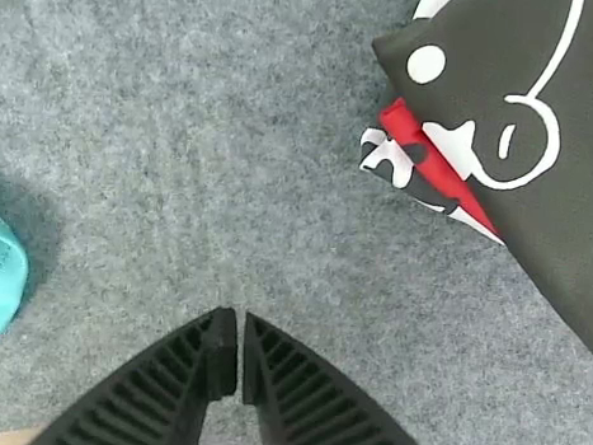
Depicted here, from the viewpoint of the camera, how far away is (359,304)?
0.830 feet

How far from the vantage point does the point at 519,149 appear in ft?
0.582

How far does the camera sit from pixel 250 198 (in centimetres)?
23.8

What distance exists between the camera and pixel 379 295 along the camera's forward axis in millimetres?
253

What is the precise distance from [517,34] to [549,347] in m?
0.156

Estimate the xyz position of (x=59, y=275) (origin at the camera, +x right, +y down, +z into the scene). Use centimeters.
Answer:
(-10.0, 2.2, 23.6)

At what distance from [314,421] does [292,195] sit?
149mm

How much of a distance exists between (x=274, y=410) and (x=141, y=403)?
0.023 metres

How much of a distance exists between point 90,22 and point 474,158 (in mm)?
148

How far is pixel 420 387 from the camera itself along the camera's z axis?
0.264m

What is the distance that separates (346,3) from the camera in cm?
22.5

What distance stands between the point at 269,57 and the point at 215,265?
3.44 inches

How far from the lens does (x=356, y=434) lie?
0.308ft

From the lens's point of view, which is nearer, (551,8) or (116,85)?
(551,8)

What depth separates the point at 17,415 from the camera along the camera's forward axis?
0.248m

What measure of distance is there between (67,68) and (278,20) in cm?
8.3

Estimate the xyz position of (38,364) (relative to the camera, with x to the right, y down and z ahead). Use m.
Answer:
(-0.112, 0.062, 0.244)

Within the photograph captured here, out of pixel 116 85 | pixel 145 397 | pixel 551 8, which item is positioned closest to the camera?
pixel 145 397

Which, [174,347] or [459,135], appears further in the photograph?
[459,135]

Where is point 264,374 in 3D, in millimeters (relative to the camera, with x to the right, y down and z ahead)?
(-6, 30, 112)

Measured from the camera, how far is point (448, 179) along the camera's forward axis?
19.6cm

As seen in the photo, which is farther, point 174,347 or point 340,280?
point 340,280

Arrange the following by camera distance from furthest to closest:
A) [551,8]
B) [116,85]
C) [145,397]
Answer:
[116,85], [551,8], [145,397]
